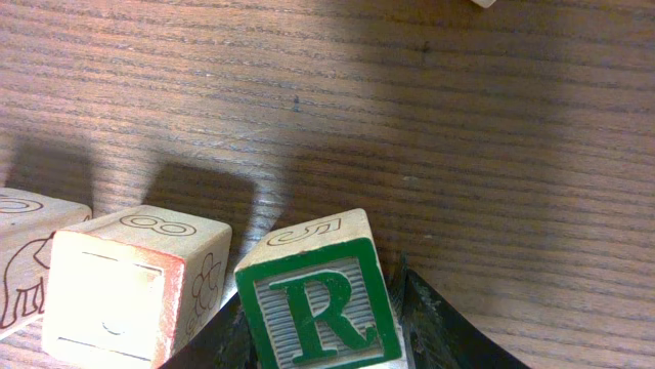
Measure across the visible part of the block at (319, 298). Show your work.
Physical size ≈ 2.9 cm
Endpoints: (246, 318), (383, 281)
Size in pixels = √((383 − 246)² + (318 − 281)²) = 142 px
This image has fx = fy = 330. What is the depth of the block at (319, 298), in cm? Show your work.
Distance from the camera = focal length × physical size / size in pixels = 330 × 2.9 / 142 = 6.7 cm
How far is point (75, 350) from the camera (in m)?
0.073
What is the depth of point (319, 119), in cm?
9.4
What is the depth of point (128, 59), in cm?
9.6
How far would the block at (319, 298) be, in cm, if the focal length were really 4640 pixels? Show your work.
Distance from the camera = focal length × physical size / size in pixels = 4640 × 2.9 / 142 = 94.8 cm
